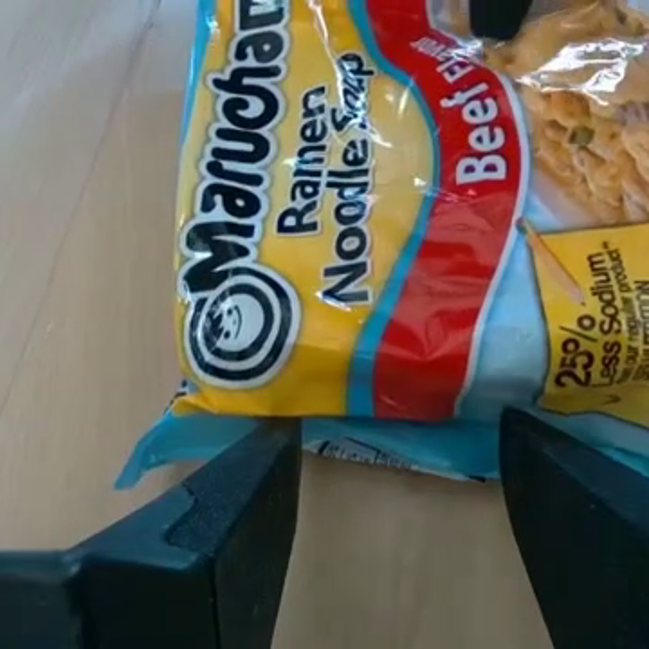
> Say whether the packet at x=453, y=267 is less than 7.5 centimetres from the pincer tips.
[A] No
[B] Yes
B
